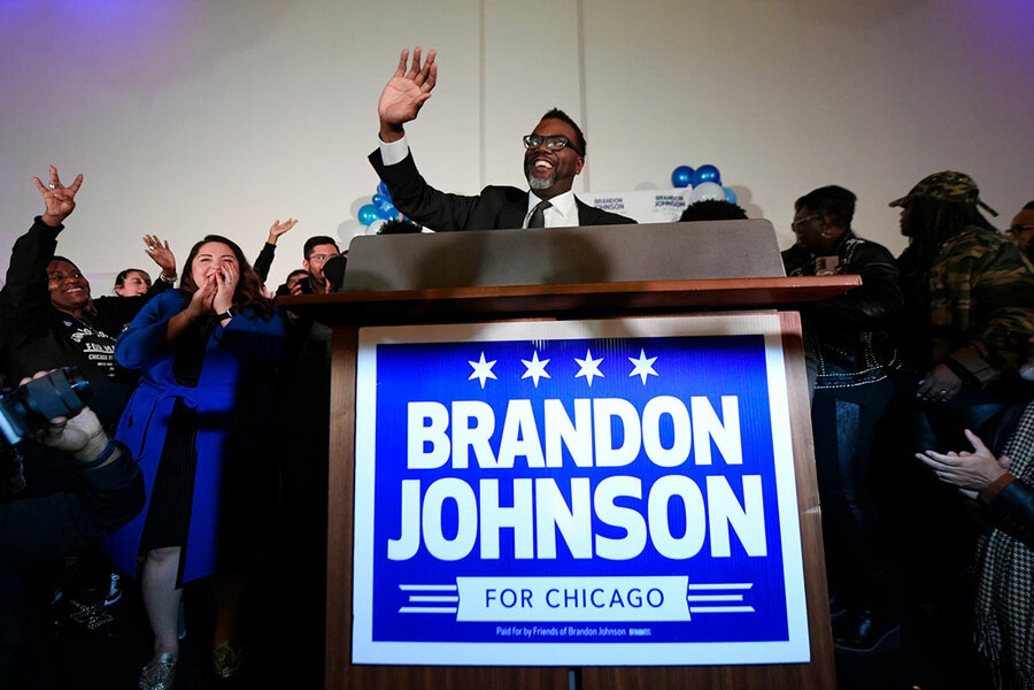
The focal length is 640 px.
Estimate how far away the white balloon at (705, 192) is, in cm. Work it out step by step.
Opposite edges: (690, 196), (725, 193)
Actual span ≈ 26.1 cm
Apparent span = √((725 - 690)² + (196 - 193)²) = 35 px
Depth = focal length × actual span / apparent span = 640 × 26.1 / 35 = 477.3 cm
